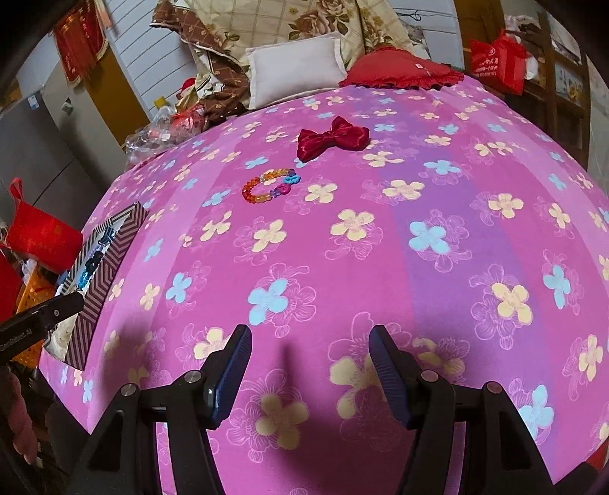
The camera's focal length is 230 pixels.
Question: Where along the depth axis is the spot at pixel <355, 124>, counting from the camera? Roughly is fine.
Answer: The depth is 35 centimetres.

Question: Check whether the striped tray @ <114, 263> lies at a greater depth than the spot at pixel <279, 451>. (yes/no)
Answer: yes

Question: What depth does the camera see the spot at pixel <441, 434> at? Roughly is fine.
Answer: Depth: 4 centimetres.

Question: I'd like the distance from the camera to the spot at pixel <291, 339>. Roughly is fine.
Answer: Depth: 16 centimetres.

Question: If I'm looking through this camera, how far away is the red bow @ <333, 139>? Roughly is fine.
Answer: The depth is 30 centimetres.

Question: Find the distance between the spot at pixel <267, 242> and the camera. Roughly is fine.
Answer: 23 centimetres from the camera.

